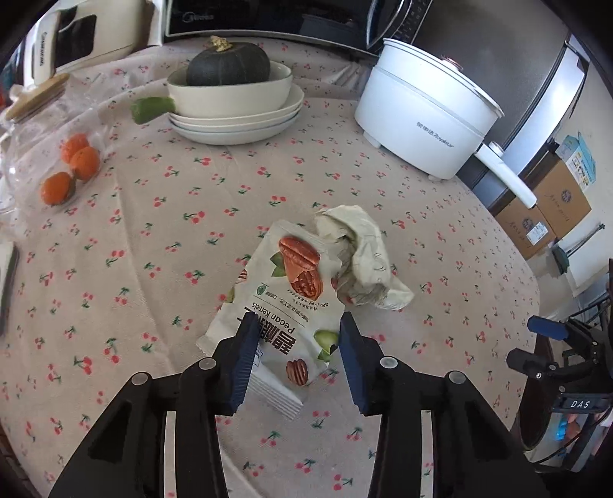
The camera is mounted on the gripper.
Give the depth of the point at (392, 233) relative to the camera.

Depth: 22.0cm.

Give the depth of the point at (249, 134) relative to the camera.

Depth: 21.8cm.

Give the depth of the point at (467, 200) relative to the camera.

Depth: 34.1cm.

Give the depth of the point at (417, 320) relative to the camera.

Depth: 17.1cm.

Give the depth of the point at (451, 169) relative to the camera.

Depth: 30.3cm.

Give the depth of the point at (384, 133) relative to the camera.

Depth: 30.0cm.

